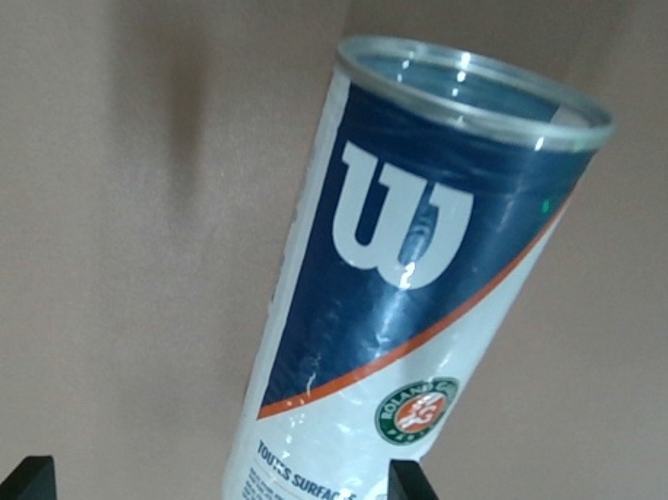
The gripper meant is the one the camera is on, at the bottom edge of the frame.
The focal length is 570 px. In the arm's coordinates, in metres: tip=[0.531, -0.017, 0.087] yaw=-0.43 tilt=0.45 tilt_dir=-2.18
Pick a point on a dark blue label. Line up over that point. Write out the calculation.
Dark blue label: pixel (398, 345)
Spot straight below the gripper: (249, 311)
Gap right in the image ~ 0.049 m
Gap up in the image ~ 0.039 m, after correcting for the viewing angle (in raw pixels, the point is below the landing spot)
Image right, in the arm's axes = (cos(yaw), sin(yaw)) = (cos(-0.43), sin(-0.43)) = (0.909, -0.417)
Image up, in the arm's axes = (-sin(yaw), cos(yaw)) = (0.417, 0.909)
Move = gap right * image right + gap up * image up = 0.049 * (0.909, -0.417) + 0.039 * (0.417, 0.909) = (0.061, 0.015) m
Goal = tip + move = (0.531, -0.017) + (0.061, 0.015) = (0.592, -0.002) m
Distance to move = sqrt(0.061**2 + 0.015**2) = 0.063 m
Lined up before the move (within 0.02 m)? 0.063 >= 0.02, so no
